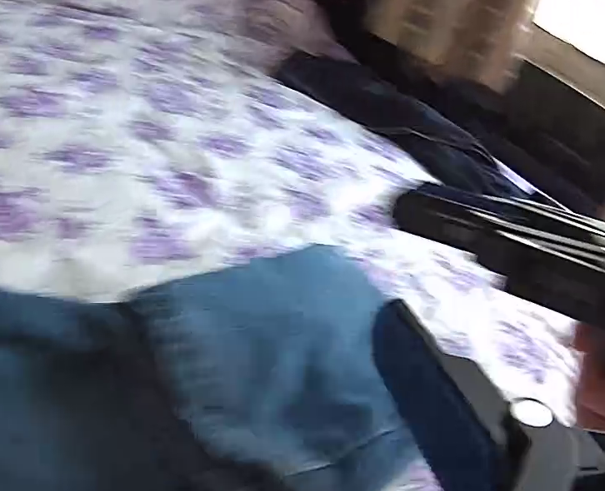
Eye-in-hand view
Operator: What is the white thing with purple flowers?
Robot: It looks like a bedspread or sheet on a bed.
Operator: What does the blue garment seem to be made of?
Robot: It seems to be made of denim.
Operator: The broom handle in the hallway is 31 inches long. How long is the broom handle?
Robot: 31 inches
Operator: Estimate the distance from the camera to the spot at pixel <61, 221>. In metres, please.
Robot: Approximately 0.300m
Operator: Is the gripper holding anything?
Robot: Nothing clearly in its grip
